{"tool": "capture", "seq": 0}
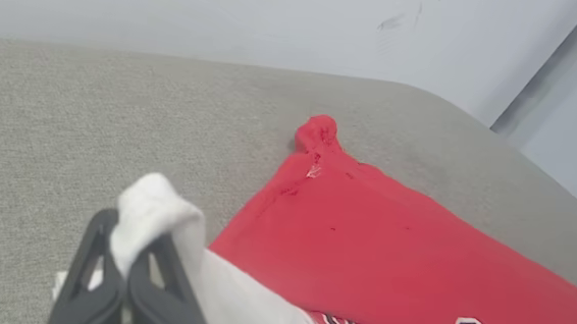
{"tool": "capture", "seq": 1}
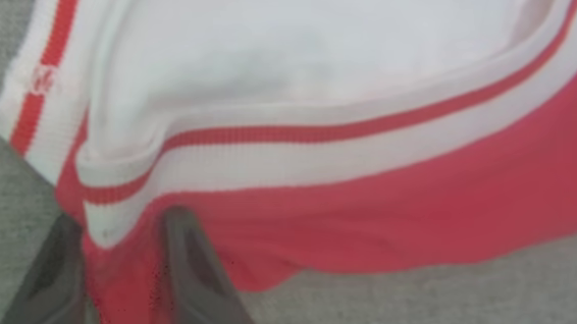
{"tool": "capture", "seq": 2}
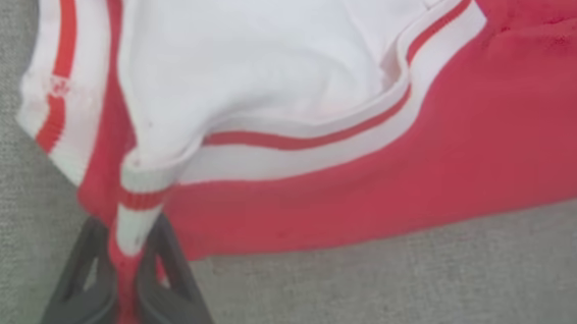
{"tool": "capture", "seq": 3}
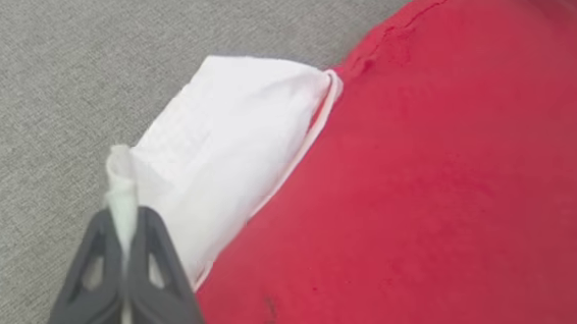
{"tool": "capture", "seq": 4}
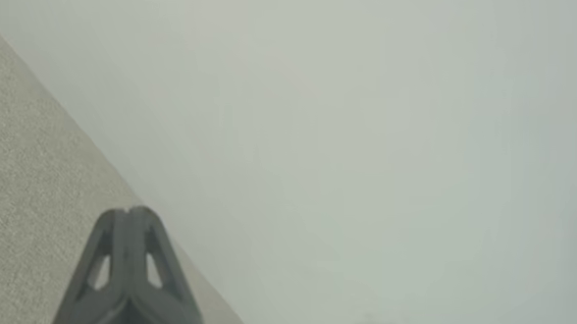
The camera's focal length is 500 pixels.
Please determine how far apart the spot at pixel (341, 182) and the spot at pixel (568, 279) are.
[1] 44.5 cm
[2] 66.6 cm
1
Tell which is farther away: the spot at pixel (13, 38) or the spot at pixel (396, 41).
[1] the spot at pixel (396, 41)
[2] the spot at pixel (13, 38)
1
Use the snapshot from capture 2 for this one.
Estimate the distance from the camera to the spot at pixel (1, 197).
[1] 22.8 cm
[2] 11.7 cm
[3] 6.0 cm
2
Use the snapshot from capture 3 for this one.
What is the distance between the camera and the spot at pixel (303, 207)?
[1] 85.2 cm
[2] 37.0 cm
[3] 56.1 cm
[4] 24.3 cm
4
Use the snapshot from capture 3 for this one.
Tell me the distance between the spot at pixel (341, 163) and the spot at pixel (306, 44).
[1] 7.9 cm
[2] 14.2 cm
1
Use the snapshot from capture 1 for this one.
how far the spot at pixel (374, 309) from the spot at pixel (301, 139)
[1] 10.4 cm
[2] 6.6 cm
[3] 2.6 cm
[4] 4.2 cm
4
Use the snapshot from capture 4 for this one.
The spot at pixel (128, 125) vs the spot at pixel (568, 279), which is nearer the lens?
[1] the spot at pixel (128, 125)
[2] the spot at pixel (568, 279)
1
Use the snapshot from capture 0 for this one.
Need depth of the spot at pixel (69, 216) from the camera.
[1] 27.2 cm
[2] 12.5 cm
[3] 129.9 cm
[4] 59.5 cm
1
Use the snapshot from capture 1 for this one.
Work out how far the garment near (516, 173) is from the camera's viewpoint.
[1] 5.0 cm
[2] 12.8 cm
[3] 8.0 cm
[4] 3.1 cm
2
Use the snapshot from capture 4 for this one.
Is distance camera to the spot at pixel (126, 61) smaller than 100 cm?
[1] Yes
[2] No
1
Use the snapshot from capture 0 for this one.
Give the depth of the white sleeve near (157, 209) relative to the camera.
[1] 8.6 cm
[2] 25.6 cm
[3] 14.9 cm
1
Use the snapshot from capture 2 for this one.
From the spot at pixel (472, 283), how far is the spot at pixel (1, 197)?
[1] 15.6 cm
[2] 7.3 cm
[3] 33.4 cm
1
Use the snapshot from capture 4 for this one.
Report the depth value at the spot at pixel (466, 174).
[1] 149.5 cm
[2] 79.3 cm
2
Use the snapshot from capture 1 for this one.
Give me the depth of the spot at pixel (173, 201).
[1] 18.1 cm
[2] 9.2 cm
2
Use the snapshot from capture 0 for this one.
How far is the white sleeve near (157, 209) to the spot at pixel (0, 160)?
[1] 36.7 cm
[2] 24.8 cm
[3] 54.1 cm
2
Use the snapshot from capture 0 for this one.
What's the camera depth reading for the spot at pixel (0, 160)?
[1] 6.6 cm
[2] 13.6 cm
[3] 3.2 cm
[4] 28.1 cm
4
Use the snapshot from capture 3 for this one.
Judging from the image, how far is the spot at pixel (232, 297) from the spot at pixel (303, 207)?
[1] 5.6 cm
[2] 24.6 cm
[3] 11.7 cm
1
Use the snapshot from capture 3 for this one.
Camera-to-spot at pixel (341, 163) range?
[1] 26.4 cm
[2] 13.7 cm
1
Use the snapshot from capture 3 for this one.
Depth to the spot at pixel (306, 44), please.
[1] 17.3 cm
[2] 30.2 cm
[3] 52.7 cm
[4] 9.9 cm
2
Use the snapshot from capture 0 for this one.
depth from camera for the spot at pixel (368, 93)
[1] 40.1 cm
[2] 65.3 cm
2
